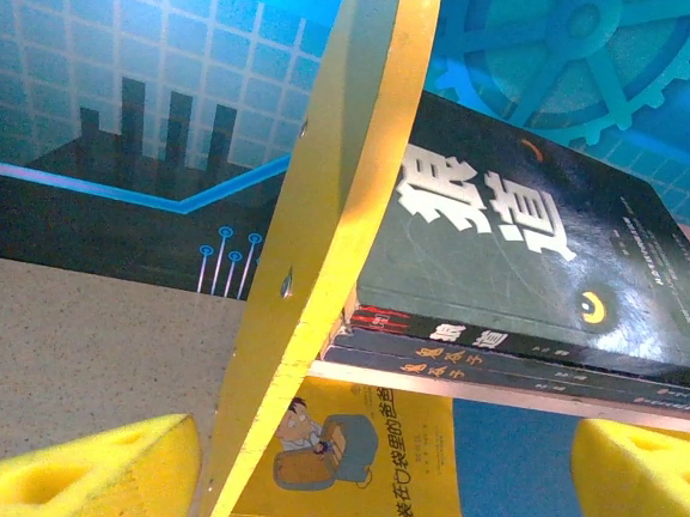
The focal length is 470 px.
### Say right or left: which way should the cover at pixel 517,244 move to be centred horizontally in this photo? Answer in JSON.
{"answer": "left"}

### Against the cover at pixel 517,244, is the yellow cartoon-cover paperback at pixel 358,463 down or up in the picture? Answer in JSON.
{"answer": "down"}

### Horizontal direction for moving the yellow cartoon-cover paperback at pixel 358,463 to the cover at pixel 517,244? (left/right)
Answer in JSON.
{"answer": "right"}

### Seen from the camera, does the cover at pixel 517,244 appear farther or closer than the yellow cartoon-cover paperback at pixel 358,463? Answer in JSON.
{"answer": "closer"}

